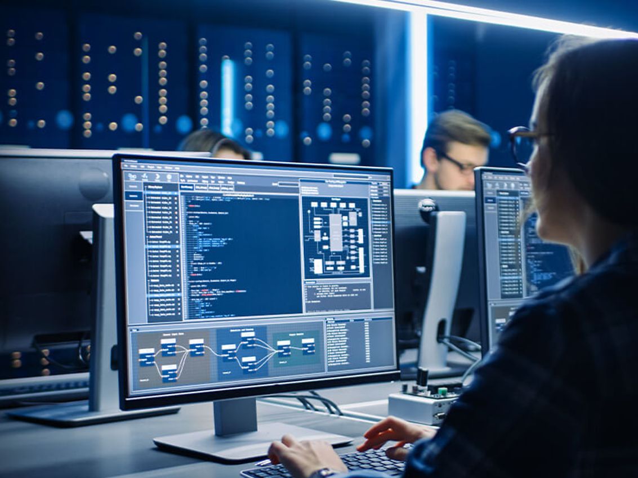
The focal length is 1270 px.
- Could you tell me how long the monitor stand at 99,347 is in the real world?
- 1.4 feet
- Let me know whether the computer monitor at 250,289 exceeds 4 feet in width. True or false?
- False
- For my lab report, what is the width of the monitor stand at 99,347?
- 0.7 feet
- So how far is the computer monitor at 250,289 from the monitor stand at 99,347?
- 1.4 feet
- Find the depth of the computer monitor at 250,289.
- 7.5 feet
